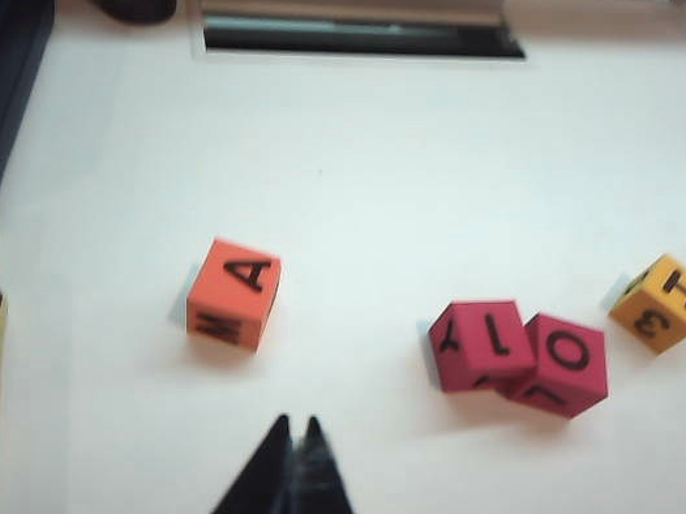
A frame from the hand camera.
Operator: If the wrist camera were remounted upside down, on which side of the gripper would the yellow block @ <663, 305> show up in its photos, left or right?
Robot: left
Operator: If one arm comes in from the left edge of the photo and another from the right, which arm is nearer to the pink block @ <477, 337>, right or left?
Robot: right
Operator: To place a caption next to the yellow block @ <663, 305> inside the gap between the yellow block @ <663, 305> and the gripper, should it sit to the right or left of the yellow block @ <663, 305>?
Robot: left
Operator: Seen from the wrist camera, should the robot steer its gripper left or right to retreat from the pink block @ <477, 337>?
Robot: left
